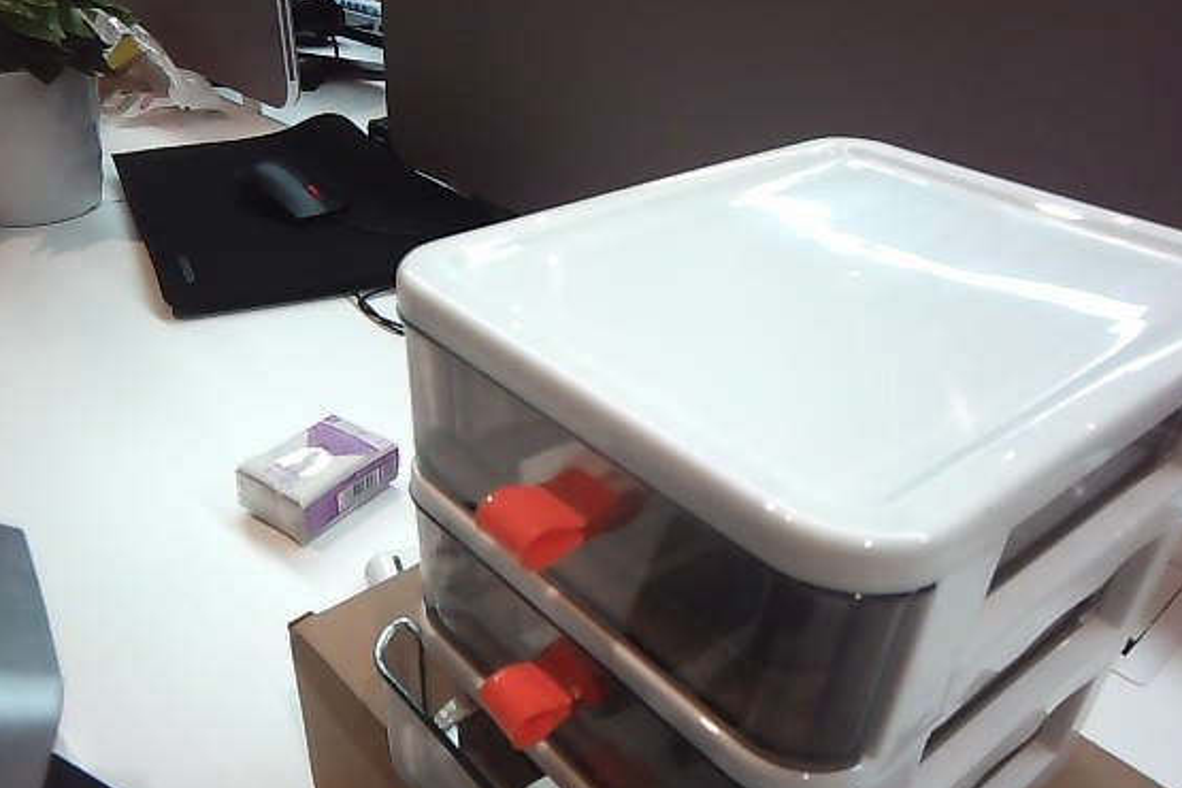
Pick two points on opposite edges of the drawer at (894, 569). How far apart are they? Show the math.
Actual size ≈ 18.9 cm
Edges: (420, 569), (1161, 569)
Apparent size = 1161 - 420 = 741 px
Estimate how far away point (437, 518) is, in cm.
23.1
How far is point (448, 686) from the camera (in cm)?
26.3
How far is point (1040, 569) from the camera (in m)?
0.197
